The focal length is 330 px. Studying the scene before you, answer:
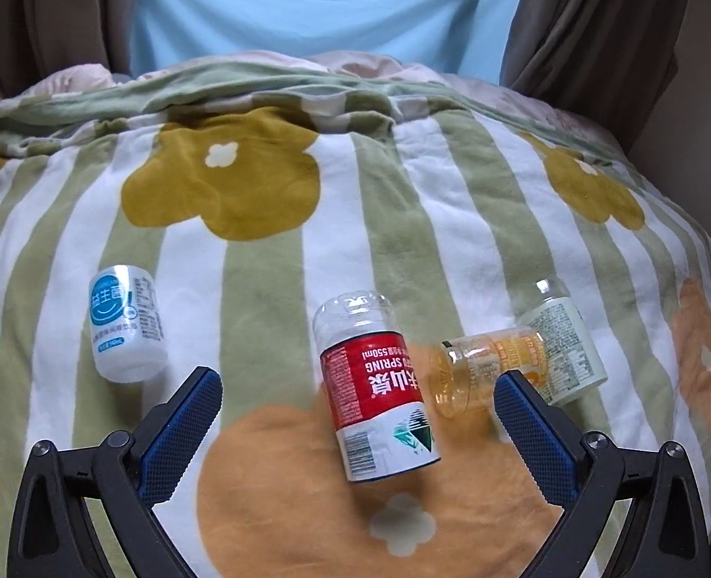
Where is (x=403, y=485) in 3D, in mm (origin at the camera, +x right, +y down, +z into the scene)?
(34, 139, 198)

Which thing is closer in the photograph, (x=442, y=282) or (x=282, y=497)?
(x=282, y=497)

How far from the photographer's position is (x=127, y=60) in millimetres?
528

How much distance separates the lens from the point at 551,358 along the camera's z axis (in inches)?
9.39

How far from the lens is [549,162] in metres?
0.42

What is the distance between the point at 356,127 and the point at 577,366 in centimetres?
39.6

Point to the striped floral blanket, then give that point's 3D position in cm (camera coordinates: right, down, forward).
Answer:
[307, 209], at (-5.0, -8.2, 33.0)

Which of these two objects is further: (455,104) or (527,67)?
(527,67)

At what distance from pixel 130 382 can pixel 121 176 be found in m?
0.27

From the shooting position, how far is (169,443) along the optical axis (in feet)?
0.23

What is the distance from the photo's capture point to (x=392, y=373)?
19.3 centimetres

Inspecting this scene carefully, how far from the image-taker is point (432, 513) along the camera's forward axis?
0.19 meters

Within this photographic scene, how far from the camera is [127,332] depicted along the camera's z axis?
18.2 cm

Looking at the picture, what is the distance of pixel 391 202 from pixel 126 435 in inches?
13.24

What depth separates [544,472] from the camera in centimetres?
7.0

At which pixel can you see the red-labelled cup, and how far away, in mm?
(378,389), 187 mm

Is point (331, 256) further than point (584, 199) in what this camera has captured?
No

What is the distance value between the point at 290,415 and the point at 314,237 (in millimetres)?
169

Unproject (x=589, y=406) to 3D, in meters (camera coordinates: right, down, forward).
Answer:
(0.229, 0.117, 0.245)
